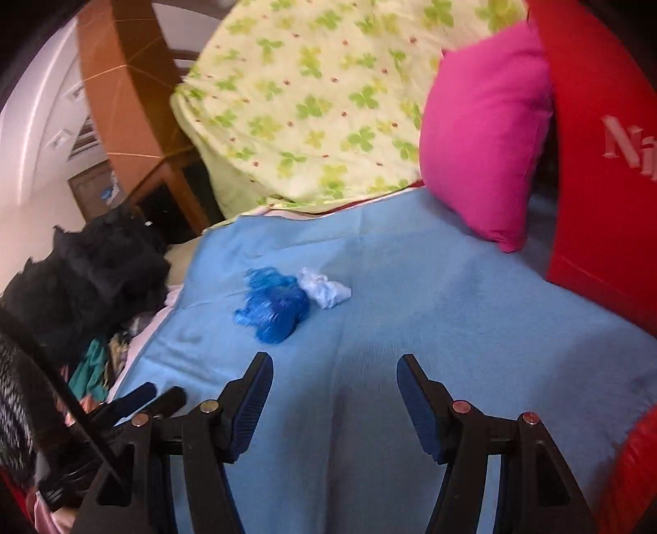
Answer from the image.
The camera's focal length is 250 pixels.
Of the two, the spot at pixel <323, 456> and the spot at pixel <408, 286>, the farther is the spot at pixel <408, 286>.
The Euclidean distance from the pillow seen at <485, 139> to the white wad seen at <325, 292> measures 29.3 cm.
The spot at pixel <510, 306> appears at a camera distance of 21.3 cm.
